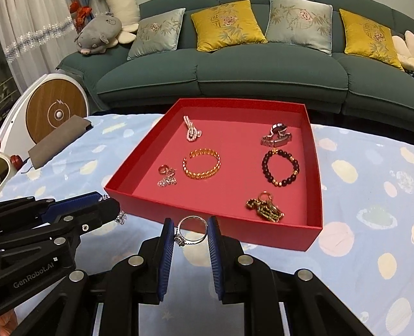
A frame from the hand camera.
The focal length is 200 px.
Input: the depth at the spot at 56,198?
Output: 0.28m.
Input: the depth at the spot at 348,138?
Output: 0.30m.
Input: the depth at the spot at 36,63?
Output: 0.91m.
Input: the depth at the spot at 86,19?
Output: 1.10m.
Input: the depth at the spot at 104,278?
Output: 0.07m.
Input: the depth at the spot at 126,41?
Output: 1.19m.
